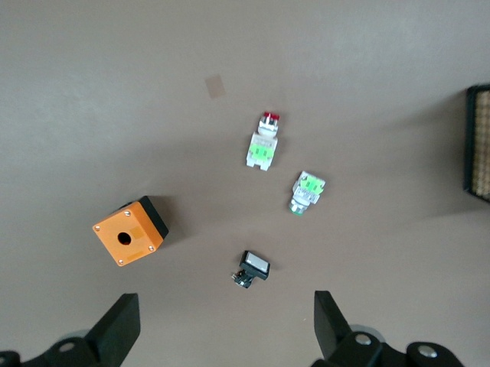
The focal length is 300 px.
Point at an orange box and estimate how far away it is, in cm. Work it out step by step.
Location: (133, 232)
Endpoints: (107, 249), (159, 216)
Size in the image = sqrt((159 - 107)^2 + (249 - 216)^2) = 62 px
Real size ≈ 9.3 cm
Distance from the camera = focal length * real size / size in the image = 300 * 9.3 / 62 = 45.0 cm
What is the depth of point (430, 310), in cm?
52.5
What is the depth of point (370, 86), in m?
0.418
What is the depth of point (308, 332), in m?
0.556
